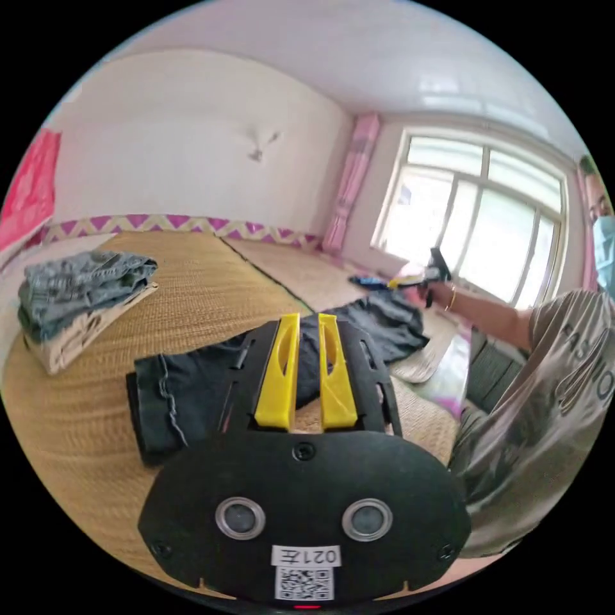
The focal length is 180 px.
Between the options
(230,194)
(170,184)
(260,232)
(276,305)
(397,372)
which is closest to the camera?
(397,372)

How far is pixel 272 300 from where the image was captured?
57.7 cm

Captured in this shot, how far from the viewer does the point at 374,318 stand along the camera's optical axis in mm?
666

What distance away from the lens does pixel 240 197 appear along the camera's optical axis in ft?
5.28

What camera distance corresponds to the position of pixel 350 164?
6.105 ft

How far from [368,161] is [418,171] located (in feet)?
2.19

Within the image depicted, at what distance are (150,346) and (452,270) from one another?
224.3 centimetres

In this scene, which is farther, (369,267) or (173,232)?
(369,267)

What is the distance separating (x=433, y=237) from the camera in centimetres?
160.9

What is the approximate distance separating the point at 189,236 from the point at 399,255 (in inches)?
85.83

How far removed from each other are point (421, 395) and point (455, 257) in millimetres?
1843

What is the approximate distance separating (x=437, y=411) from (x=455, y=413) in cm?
10.7

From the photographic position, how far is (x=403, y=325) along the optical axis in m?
0.65

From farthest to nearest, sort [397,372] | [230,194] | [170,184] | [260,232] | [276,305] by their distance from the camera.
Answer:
[260,232] → [230,194] → [170,184] → [276,305] → [397,372]

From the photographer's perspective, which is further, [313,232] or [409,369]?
[313,232]

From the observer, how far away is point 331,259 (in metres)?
1.94

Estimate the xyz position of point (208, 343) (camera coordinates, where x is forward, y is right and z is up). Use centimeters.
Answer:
(32.3, -20.5, -6.4)

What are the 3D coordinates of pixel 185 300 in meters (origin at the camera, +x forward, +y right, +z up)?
(0.429, -0.349, 0.028)

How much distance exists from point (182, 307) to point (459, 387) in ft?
2.76

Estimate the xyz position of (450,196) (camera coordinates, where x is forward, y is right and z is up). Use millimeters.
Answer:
(1342, 1512, 1230)

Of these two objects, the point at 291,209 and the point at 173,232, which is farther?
the point at 291,209

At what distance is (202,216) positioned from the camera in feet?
4.84

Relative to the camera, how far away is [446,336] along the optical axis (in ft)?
2.51
